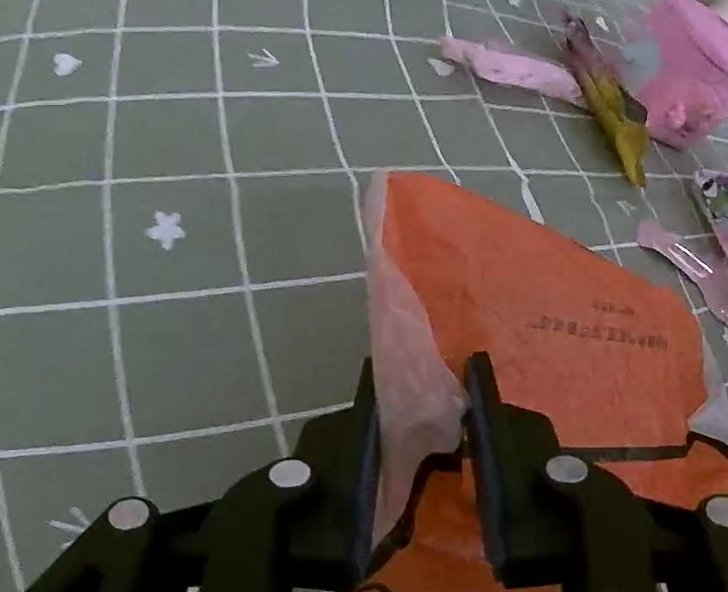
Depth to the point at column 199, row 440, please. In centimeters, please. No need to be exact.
16 cm

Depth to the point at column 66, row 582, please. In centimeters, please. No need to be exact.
6 cm

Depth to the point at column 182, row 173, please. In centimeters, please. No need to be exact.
19 cm

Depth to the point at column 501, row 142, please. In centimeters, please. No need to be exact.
26 cm

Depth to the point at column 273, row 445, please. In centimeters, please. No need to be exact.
17 cm

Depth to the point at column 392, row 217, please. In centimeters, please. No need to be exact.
13 cm

